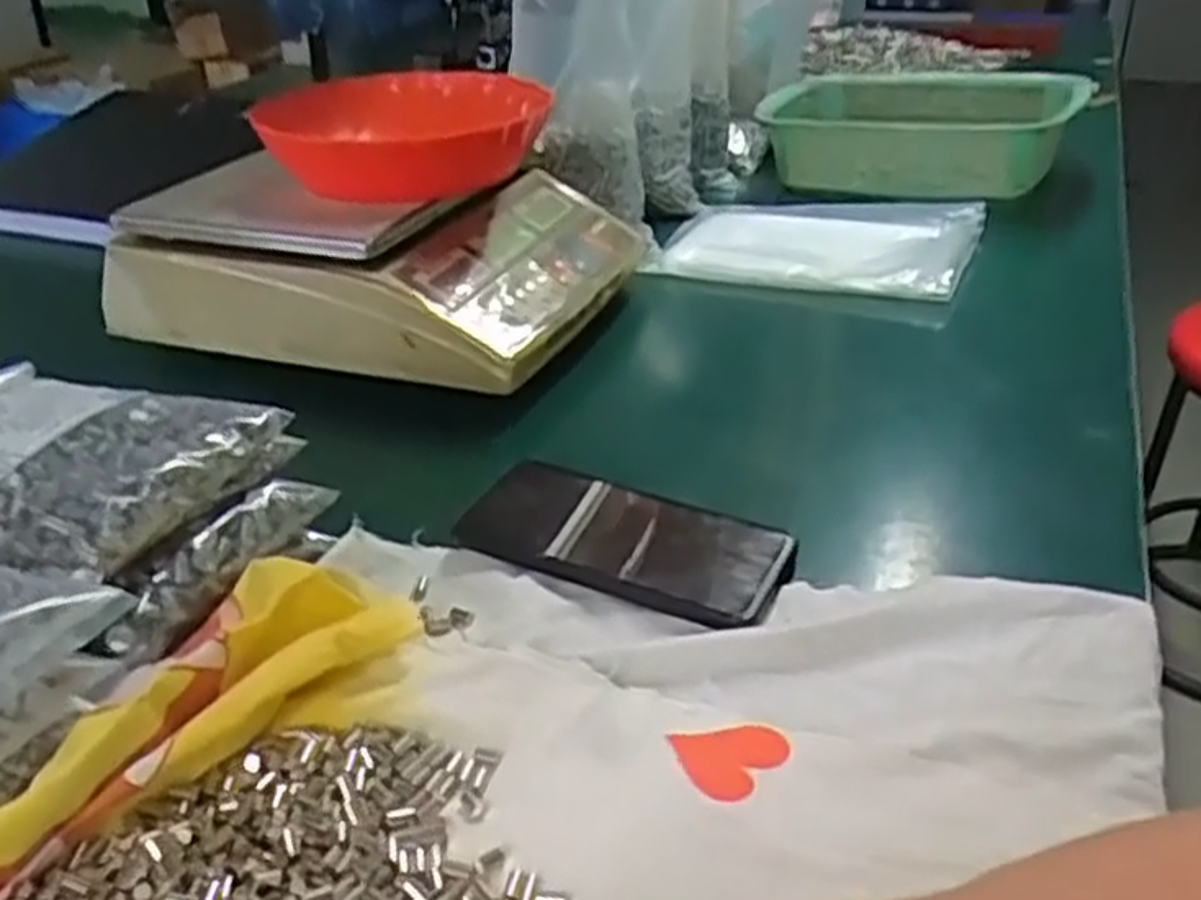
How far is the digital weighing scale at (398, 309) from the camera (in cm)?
82.9
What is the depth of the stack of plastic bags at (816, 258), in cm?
93.7
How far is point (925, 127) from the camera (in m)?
1.028
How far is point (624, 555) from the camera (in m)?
0.545
